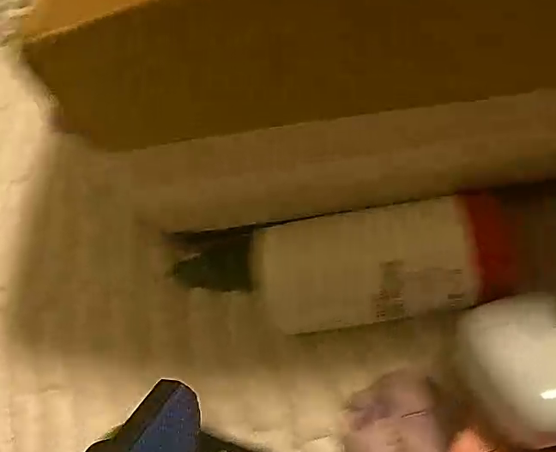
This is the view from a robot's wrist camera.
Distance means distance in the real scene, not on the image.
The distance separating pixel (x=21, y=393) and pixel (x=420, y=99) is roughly 167mm.
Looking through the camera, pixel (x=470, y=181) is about 152mm away.
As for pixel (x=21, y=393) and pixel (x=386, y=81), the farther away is pixel (x=21, y=393).
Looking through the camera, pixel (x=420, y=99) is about 123mm away.
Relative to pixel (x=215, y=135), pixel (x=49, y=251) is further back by 68mm.
